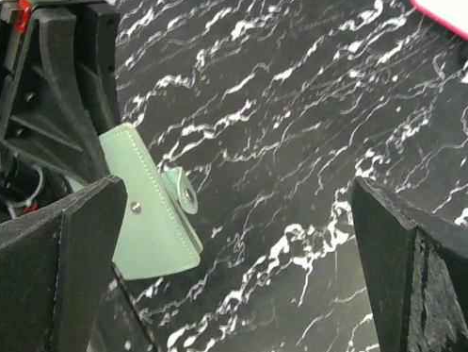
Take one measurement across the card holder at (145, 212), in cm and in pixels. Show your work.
Physical size ≈ 9.1 cm
Opposite edges: (145, 145), (160, 275)
Apparent size = √((160 − 145)² + (275 − 145)²) = 131 px
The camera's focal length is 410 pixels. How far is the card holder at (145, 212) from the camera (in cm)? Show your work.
Distance from the camera = focal length × physical size ÷ apparent size = 410 × 9.1 ÷ 131 = 28.5 cm
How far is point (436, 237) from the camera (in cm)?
8.5
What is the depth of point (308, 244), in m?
0.480
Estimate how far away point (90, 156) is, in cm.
26.2
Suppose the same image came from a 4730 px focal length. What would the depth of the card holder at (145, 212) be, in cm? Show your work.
Distance from the camera = focal length × physical size ÷ apparent size = 4730 × 9.1 ÷ 131 = 328.6 cm
